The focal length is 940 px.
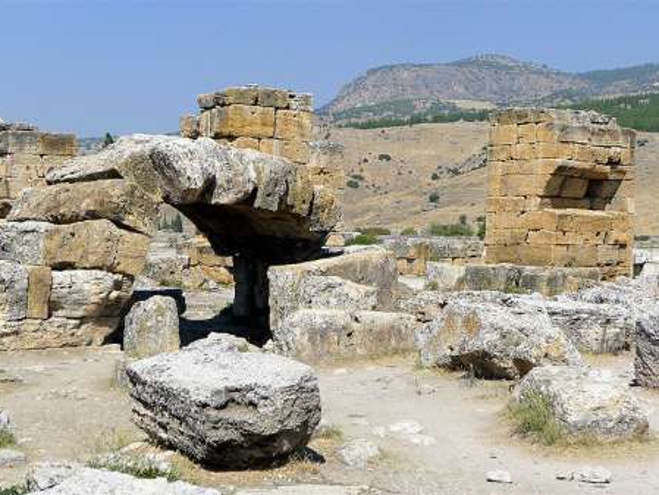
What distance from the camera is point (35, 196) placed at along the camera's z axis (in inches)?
417

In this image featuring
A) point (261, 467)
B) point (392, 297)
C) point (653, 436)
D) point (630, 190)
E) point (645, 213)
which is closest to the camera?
point (261, 467)

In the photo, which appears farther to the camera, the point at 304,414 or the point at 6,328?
the point at 6,328

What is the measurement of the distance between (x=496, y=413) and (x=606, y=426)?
43.5 inches

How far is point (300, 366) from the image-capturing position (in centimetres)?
592

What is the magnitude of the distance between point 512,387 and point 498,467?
2.11 meters

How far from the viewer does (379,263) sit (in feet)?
38.1

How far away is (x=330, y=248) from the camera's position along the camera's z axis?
481 inches

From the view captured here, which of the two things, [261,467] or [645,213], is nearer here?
[261,467]

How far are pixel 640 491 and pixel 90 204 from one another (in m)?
6.57

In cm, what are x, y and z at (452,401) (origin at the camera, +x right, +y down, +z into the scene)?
(103, 129, 792)

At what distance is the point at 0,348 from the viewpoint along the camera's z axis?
959 centimetres

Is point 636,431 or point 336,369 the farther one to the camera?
point 336,369

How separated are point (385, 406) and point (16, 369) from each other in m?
3.68

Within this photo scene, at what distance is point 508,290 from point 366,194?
6152 cm

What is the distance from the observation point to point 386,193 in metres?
74.8

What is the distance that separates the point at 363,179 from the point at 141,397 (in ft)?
240

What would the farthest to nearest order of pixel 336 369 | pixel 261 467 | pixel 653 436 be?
pixel 336 369, pixel 653 436, pixel 261 467

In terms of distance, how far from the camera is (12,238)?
33.3ft

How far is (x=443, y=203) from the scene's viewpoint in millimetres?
62852

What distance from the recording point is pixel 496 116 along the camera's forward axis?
1499cm

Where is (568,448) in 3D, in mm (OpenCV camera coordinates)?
(1613, 1356, 6383)

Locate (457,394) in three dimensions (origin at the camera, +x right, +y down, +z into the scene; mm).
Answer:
(1105, 1270, 8175)
